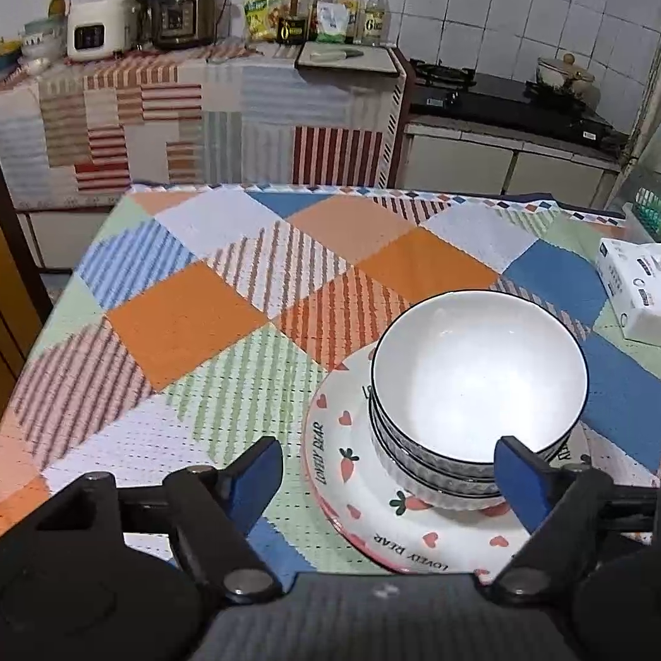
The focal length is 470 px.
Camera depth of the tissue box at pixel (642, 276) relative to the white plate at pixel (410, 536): farther.
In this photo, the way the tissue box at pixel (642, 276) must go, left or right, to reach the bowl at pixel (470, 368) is left.
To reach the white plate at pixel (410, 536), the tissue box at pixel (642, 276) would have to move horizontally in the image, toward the left.
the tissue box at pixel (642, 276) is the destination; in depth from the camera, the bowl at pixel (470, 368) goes farther
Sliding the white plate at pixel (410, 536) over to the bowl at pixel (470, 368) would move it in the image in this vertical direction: up.
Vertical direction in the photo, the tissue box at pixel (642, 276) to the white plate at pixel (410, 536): down.
